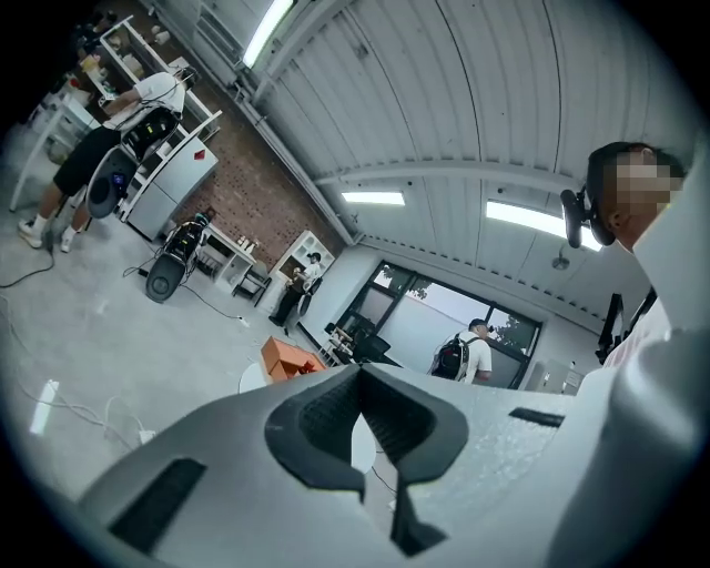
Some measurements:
Camera-to-pixel (397, 184) range in m? approximately 2.26 m
Check whether the distance from the camera to pixel (465, 317) is below 2.1 m. no
The box seen at (292, 358) is how far from the camera in m? approximately 0.54 m
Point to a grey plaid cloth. not visible
